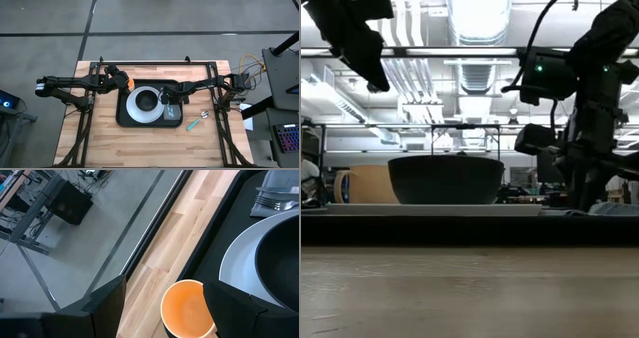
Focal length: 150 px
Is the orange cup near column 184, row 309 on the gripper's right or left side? right
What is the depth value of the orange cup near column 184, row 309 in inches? 11.5
